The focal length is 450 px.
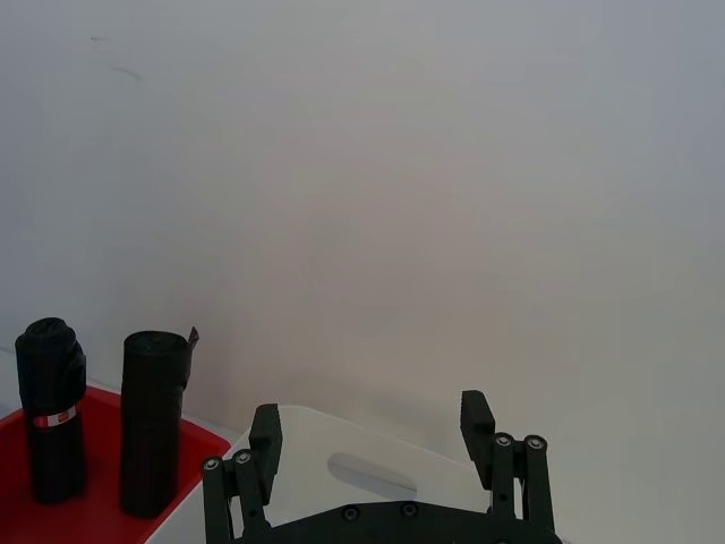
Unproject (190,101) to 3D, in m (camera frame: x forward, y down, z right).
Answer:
(0.403, -0.156, -0.154)

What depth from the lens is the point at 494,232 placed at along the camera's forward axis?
37.4cm

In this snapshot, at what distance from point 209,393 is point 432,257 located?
29.5cm

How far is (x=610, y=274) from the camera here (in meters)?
0.362

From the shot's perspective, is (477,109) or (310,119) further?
(310,119)

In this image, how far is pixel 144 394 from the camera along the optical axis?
335 millimetres

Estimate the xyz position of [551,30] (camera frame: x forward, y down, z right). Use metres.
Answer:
(0.322, -0.177, 0.139)

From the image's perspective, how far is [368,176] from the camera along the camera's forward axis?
38.5 cm

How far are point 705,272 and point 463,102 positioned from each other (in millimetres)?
230

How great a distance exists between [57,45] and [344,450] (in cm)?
45.8

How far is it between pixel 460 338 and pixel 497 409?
0.081 m

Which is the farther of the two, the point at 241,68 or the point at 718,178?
the point at 241,68

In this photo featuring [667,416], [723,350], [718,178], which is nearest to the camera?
[718,178]

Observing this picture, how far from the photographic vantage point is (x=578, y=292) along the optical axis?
37.2 centimetres

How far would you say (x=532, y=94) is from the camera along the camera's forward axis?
337 mm

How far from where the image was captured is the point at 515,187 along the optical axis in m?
0.360

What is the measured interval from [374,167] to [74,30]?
1.019 ft

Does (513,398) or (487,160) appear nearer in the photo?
(487,160)

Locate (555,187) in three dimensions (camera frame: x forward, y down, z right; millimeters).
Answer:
(352, -67, 155)

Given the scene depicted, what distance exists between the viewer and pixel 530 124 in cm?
34.3

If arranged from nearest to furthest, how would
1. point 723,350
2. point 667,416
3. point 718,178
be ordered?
point 718,178 → point 723,350 → point 667,416

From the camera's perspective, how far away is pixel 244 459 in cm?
13.8

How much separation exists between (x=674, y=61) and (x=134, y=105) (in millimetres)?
447
